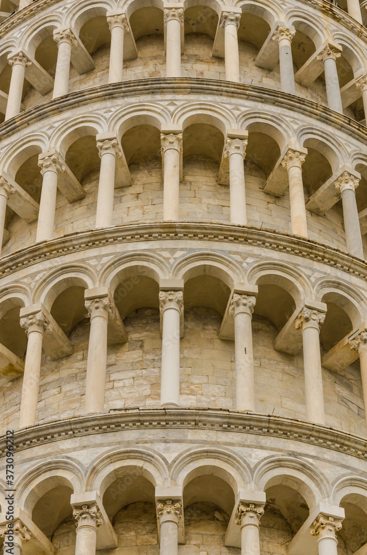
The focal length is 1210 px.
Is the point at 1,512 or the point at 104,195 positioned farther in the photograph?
the point at 104,195

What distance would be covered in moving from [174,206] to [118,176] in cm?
220

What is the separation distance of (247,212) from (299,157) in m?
1.47

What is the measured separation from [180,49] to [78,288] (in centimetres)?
745

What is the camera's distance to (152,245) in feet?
69.8

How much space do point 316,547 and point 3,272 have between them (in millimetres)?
7588

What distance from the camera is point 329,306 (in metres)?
21.6

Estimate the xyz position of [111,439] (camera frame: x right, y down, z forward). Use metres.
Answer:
(-1.09, 2.45, 18.34)

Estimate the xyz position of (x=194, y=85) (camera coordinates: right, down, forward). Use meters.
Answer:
(0.22, -3.81, 24.21)

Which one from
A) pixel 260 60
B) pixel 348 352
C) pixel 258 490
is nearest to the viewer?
pixel 258 490

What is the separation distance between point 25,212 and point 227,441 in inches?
331

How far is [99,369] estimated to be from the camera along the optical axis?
19.5 metres

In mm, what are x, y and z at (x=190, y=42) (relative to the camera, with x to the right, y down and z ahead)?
(158, -5248, 27133)

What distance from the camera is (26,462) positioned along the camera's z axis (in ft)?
60.7

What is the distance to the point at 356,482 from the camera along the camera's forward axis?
18.4 m

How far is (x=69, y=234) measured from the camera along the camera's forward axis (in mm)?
21503

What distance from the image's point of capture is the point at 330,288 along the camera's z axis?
21.3m

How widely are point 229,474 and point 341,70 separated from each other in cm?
1282

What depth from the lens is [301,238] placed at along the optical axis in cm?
2148

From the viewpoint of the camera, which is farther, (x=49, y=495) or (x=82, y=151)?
(x=82, y=151)

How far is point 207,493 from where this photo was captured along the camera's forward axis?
738 inches

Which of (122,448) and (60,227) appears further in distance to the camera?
(60,227)

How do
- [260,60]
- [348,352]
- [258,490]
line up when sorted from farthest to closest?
1. [260,60]
2. [348,352]
3. [258,490]
